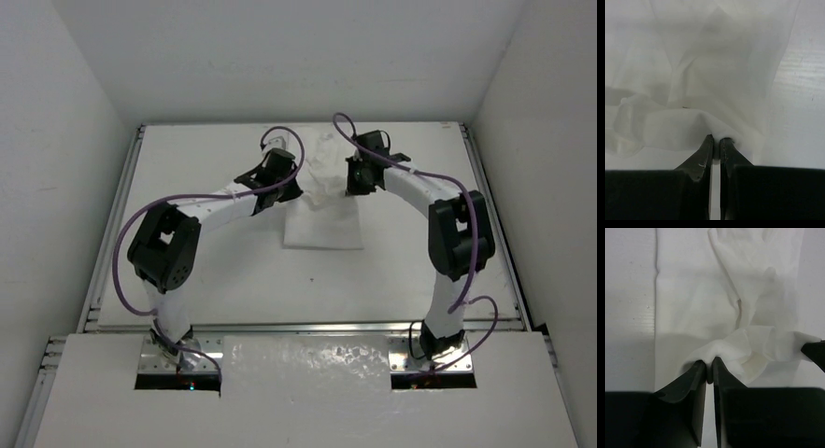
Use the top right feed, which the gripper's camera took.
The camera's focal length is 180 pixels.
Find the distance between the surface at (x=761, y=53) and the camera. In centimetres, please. about 19.7 centimetres
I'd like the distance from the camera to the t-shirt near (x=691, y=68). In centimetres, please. about 21.7 centimetres
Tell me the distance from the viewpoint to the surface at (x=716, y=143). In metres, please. about 0.119 metres
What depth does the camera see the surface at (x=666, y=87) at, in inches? about 9.0 inches
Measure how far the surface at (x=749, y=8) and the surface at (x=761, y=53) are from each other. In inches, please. about 1.9 inches
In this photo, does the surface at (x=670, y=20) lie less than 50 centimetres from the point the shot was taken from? yep
